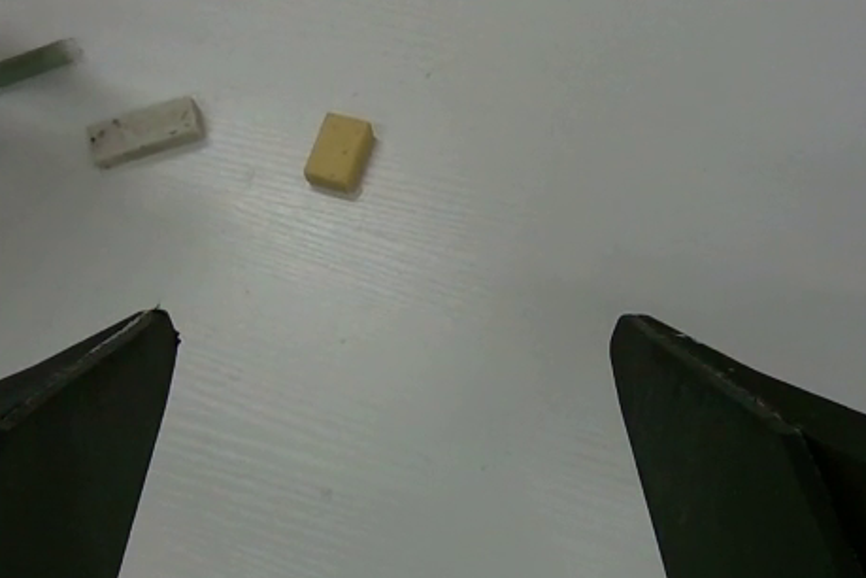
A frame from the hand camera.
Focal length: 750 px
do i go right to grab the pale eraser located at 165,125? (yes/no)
no
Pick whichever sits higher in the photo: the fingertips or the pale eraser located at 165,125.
the pale eraser located at 165,125
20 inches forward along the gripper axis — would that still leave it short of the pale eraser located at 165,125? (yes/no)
no
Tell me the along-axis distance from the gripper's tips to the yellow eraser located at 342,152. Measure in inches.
approximately 6.4 inches
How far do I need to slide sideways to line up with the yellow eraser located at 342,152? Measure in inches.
0.8 inches to the left
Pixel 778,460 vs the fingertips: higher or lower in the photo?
lower
